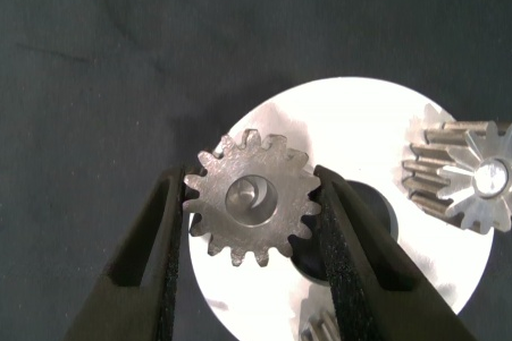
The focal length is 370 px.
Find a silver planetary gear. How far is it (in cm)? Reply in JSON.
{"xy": [251, 205], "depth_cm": 11.8}
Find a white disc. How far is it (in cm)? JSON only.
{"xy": [349, 119], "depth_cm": 15.6}
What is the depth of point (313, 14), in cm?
15.6
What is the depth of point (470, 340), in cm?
6.7
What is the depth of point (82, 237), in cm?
17.1
